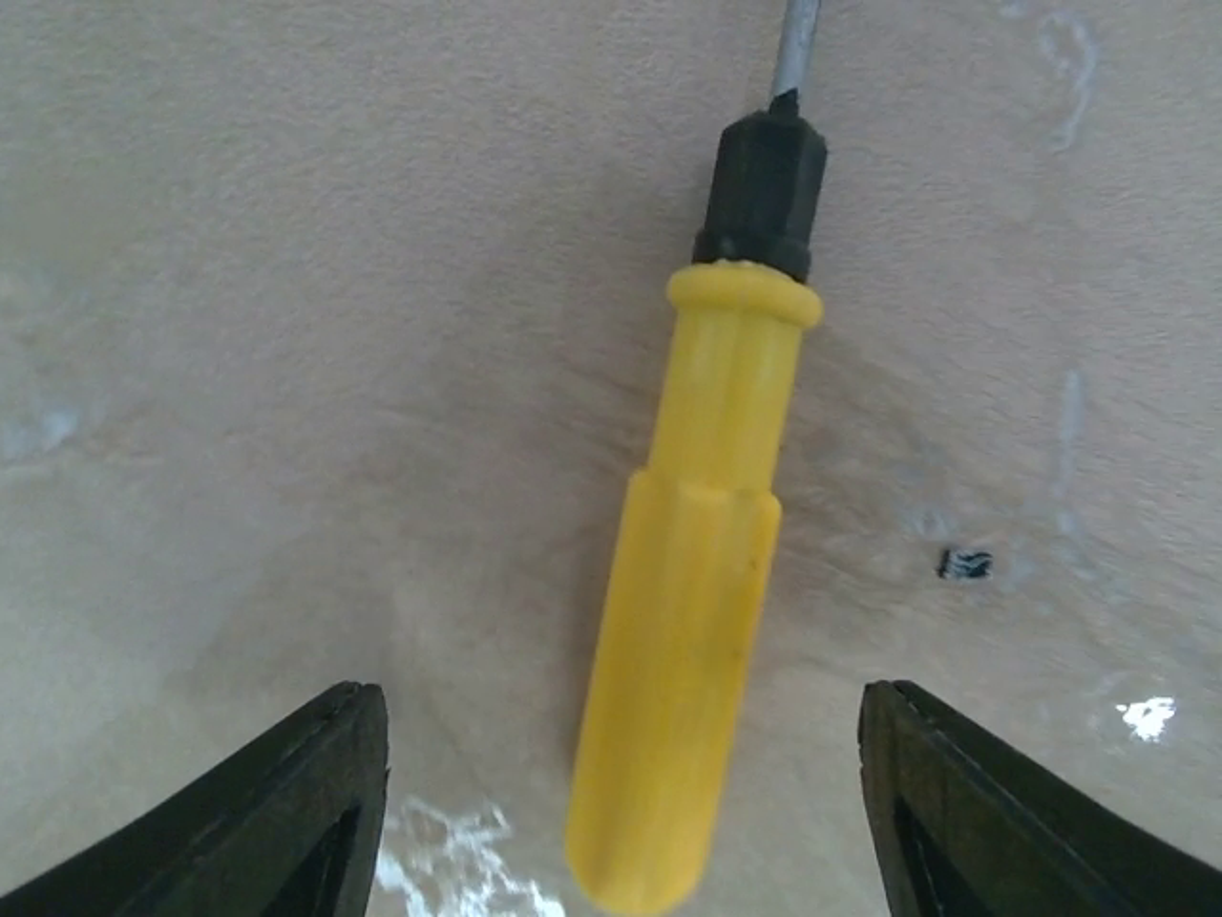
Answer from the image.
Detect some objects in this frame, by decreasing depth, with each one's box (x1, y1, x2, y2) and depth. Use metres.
small black fragment: [938, 546, 993, 581]; 0.110 m
yellow screwdriver: [565, 0, 827, 915]; 0.086 m

